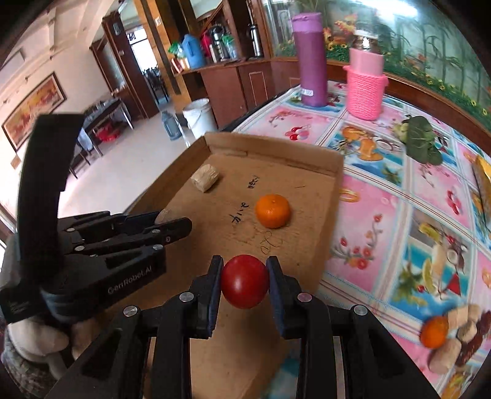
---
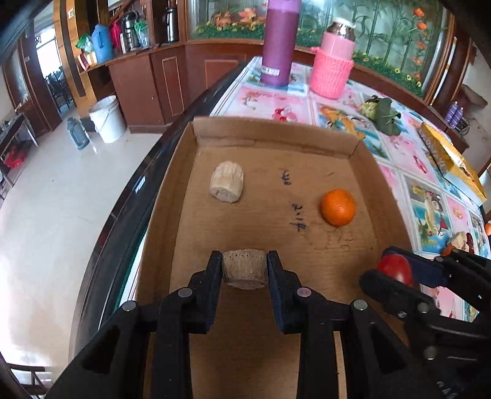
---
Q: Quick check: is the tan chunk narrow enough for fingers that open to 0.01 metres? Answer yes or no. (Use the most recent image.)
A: No
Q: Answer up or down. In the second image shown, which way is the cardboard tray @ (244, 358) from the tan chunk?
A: down
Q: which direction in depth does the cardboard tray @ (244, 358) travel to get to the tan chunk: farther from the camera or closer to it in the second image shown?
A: farther
